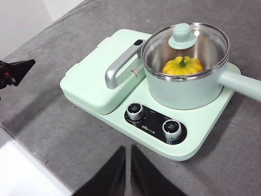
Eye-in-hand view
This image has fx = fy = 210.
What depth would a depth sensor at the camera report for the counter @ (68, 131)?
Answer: 51.3 cm
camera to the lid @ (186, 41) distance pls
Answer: 38.0 cm
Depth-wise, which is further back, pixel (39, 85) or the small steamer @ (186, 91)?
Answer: Pixel (39, 85)
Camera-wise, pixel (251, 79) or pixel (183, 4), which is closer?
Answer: Pixel (251, 79)
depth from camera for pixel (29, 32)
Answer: 148.9 cm
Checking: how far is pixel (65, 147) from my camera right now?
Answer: 48.4 cm
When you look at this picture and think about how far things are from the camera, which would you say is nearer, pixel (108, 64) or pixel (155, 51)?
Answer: Pixel (155, 51)
